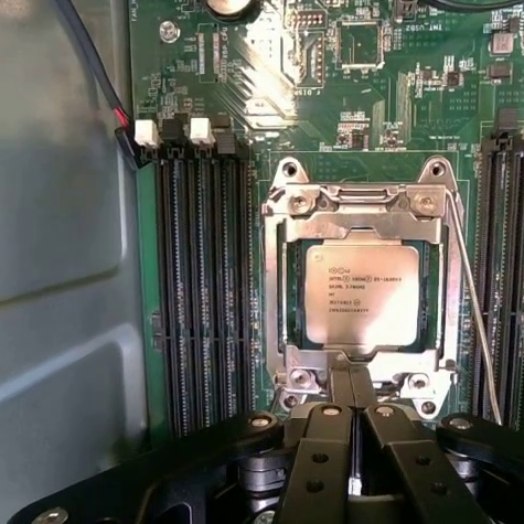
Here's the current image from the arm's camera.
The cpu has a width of 4 cm.
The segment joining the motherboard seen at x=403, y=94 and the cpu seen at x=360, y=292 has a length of 8 cm.
